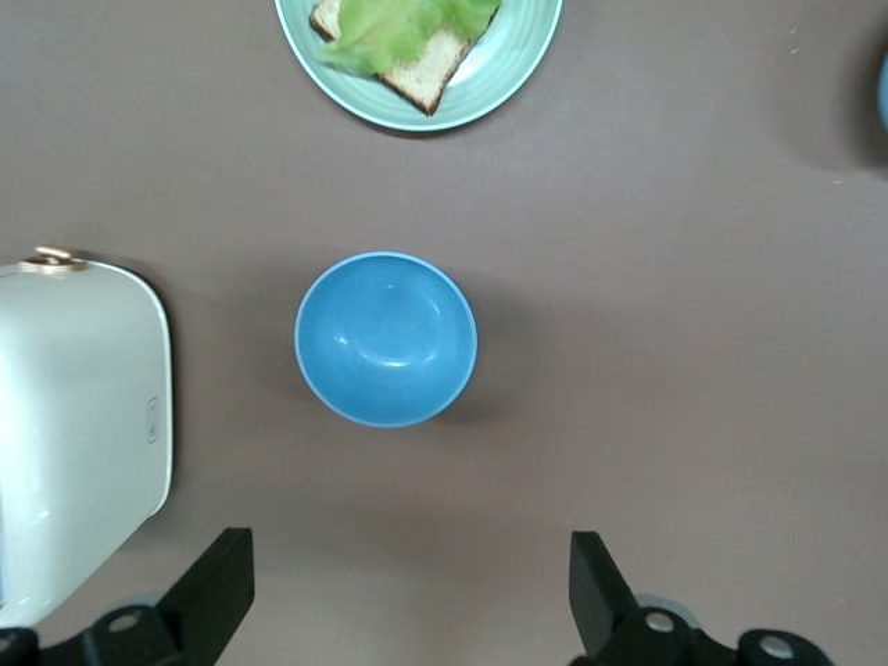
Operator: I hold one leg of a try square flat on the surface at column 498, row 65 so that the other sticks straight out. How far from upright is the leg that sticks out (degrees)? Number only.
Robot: 27
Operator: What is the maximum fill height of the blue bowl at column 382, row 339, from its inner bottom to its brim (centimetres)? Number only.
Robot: 4.0
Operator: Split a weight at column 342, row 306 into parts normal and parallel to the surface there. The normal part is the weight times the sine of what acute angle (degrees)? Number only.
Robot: 49
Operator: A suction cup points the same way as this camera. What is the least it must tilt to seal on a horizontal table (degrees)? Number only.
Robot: 14
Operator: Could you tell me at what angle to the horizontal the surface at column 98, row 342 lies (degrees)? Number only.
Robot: 89
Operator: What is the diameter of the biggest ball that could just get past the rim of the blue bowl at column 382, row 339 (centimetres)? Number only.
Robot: 12.4
